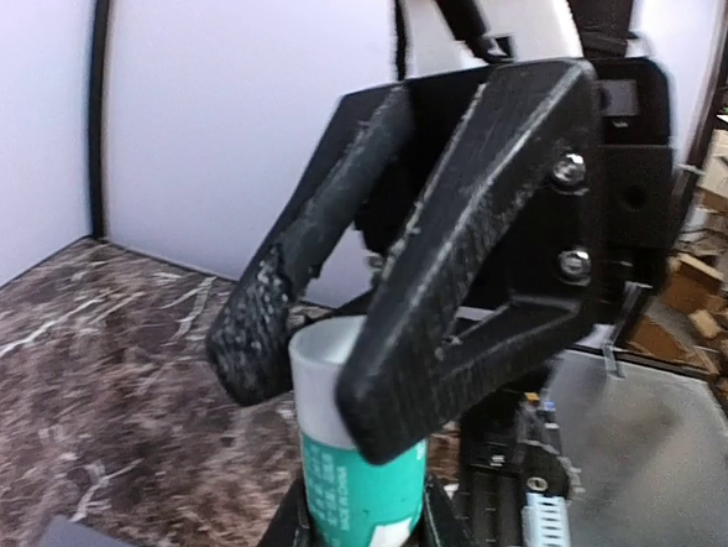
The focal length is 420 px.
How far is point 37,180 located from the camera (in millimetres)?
566

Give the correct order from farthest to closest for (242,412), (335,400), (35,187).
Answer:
(35,187)
(242,412)
(335,400)

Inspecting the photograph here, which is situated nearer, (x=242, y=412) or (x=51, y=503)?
(x=51, y=503)

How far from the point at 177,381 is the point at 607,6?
0.510m

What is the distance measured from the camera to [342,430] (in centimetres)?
6.2

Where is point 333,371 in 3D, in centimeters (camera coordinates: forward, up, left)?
(6.2, -1.5, 0.5)

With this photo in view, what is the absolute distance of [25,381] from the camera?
378 mm

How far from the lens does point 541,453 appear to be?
45.2 centimetres

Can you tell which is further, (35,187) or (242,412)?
(35,187)

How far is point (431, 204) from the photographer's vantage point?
6.9 centimetres

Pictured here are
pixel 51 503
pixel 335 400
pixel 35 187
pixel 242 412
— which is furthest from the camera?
pixel 35 187

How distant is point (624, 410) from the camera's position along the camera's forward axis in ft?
1.787

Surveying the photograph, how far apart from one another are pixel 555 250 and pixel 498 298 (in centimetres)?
1.8

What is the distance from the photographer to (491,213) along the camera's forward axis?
0.068 metres

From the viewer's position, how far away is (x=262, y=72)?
0.590 metres

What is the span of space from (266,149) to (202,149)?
122 millimetres

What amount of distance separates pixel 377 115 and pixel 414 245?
0.048m

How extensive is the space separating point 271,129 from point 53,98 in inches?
15.69

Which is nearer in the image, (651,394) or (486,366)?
(486,366)

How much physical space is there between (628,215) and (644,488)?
1.695 feet

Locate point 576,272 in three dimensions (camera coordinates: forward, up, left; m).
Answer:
(0.091, 0.000, -0.050)

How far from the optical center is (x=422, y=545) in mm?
74

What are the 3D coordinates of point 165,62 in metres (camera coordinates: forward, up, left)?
(0.608, 0.359, 0.339)
